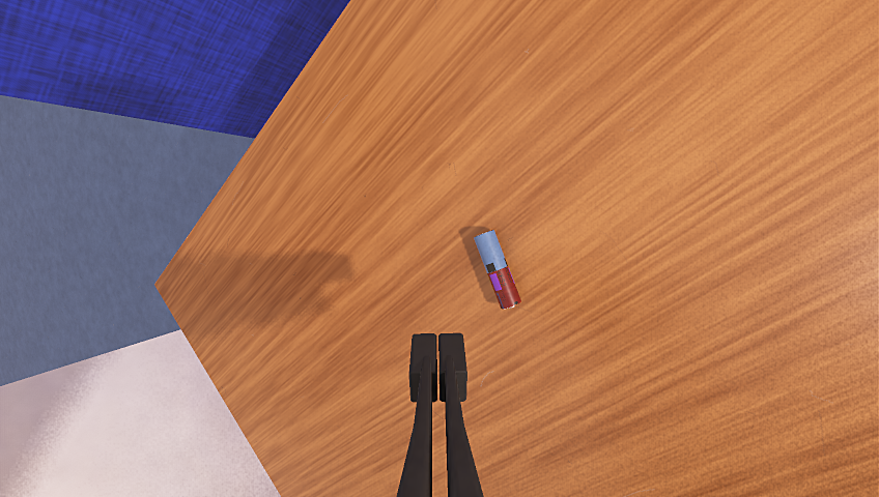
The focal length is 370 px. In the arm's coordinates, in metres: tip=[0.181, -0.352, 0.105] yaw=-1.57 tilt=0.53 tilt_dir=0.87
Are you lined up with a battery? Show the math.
Battery: at (498, 269)
Where the gripper would land: (493, 296)
Error right in the picture ≈ 0.007 m
Error up in the picture ≈ 0.021 m
Picture right, in the arm's axes = (cos(yaw), sin(yaw)) = (cos(-1.57), sin(-1.57)) = (0.001, -1.000)
Picture up, in the arm's axes = (-sin(yaw), cos(yaw)) = (1.000, 0.001)
Move = error right · picture right + error up · picture up = 0.007 · (0.001, -1.000) + 0.021 · (1.000, 0.001) = (0.021, -0.007) m
Goal = tip + move = (0.181, -0.352) + (0.021, -0.007) = (0.202, -0.359) m
Length of the move = √(0.021² + (-0.007)²) = 0.022 m
Lined up (within 0.02 m)? 0.022 ≥ 0.02, so no
